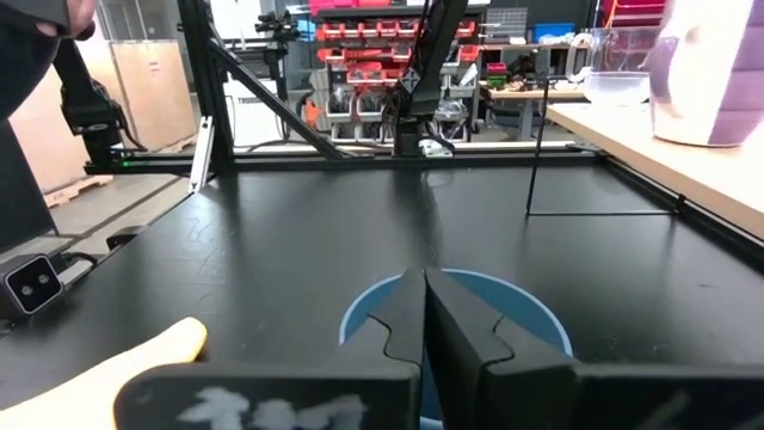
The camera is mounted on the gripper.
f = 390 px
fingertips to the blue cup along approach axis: 2.0 inches
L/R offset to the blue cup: Right: 1.8 inches
